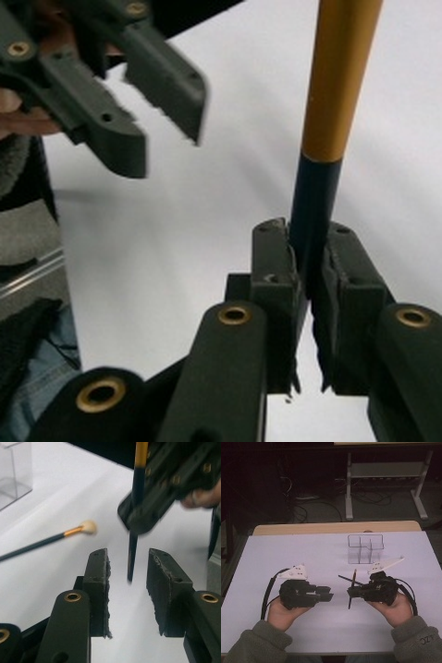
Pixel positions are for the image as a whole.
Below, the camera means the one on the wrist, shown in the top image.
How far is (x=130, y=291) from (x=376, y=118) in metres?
0.219

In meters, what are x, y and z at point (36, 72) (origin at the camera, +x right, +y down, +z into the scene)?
(-0.067, -0.054, 0.153)

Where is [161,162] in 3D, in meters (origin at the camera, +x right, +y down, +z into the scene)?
(-0.050, -0.050, 0.352)

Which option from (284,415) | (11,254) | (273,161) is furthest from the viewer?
(11,254)

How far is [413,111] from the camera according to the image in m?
0.285

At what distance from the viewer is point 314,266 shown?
0.089 meters

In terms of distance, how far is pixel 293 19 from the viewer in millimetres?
428

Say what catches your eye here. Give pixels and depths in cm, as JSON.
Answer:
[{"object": "makeup brush", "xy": [338, 83], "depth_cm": 6.0}]

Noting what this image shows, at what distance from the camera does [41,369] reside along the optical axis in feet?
1.177

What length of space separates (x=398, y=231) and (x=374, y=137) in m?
0.086

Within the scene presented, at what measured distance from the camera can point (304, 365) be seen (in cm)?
20.4

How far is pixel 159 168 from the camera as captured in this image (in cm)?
34.9

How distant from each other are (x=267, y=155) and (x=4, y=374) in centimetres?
28.6

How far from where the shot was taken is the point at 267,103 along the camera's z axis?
13.85 inches

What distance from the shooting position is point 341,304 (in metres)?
0.071

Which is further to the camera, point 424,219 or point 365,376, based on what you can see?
point 424,219

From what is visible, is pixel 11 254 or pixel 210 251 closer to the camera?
pixel 210 251

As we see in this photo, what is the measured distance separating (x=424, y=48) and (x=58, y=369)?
416 mm
